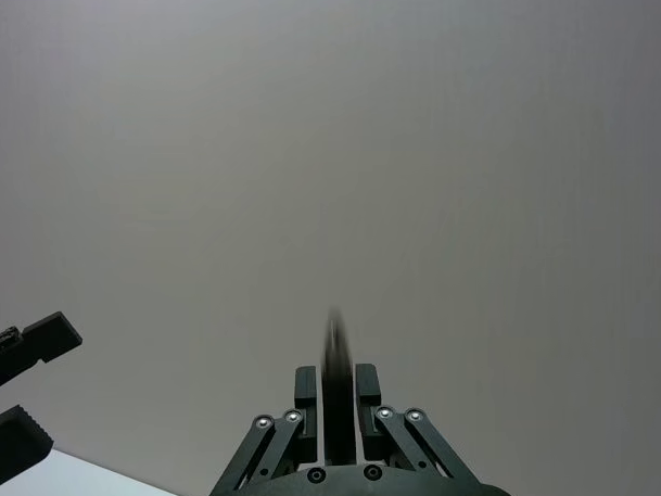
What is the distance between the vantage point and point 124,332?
0.517 m

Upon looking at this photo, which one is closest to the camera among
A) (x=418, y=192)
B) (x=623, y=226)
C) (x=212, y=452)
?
(x=623, y=226)

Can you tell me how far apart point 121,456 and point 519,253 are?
52.9cm

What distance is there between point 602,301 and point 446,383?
125mm

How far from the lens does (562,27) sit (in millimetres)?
285

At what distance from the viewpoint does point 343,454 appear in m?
0.142

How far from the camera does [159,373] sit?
0.491 metres

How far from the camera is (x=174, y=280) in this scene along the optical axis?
472mm

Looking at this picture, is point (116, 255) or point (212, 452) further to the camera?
point (116, 255)

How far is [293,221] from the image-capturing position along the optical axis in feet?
1.297

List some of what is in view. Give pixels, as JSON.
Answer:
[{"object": "dark pen", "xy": [335, 343]}]

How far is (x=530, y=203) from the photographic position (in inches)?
11.86

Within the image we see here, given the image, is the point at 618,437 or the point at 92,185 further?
the point at 92,185

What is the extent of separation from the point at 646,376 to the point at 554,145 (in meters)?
0.161

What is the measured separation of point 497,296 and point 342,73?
222 millimetres

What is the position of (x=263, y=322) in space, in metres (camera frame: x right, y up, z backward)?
(-0.066, -0.073, -0.418)

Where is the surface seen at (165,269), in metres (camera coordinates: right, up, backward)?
(-0.185, -0.024, -0.477)

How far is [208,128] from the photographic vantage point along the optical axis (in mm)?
436
